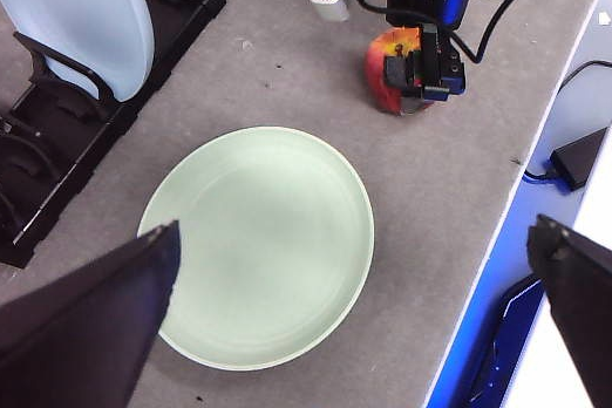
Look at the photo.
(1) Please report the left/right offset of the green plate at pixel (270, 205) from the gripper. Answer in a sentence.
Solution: To be in line with the green plate, the fingertips should slide 0.078 m to the left.
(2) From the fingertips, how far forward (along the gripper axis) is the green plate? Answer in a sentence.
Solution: Looking down the gripper's axis, the fingertips are behind the green plate by 0.305 m.
